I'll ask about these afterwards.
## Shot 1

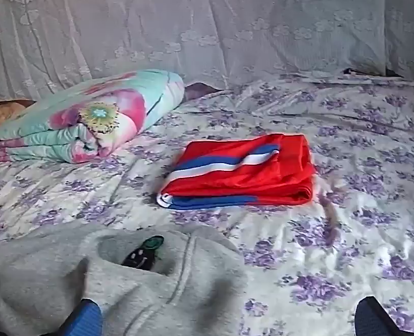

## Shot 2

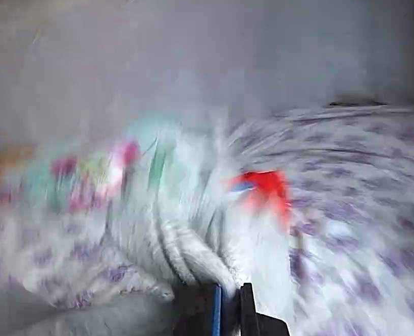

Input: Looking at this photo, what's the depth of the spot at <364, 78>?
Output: 77.1 cm.
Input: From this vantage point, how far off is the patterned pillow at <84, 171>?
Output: 67.3 cm.
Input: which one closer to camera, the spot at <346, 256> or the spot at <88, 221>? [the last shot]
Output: The spot at <346, 256>.
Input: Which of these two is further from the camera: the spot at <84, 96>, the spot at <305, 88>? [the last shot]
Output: The spot at <84, 96>.
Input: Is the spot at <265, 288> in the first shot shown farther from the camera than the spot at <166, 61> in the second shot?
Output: No.
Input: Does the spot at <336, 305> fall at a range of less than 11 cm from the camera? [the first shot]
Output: No.
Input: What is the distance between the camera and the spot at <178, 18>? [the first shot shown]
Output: 87.1 cm.
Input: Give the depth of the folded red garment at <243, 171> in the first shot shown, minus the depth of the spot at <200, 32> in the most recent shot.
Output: -46.7 cm.
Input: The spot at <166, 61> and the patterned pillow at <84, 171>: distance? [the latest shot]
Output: 48.4 cm.
